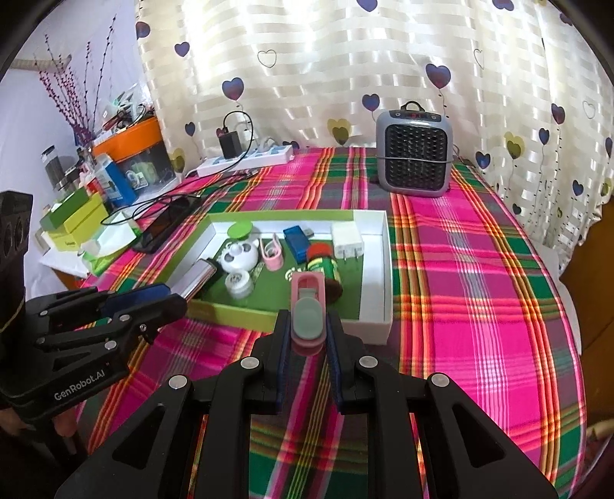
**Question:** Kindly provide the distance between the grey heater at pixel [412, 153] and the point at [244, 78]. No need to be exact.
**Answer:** Approximately 459 mm

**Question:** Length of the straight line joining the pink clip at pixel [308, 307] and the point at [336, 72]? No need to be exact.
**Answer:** Approximately 546 mm

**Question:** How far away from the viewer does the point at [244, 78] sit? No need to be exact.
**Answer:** Approximately 452 mm

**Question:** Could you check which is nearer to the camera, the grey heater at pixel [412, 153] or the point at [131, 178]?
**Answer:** The grey heater at pixel [412, 153]

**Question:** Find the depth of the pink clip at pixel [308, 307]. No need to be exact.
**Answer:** Approximately 113 mm

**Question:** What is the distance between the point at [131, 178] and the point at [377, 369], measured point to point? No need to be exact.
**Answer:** Approximately 768 mm

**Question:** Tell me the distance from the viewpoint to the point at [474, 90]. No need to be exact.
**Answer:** Approximately 319 mm

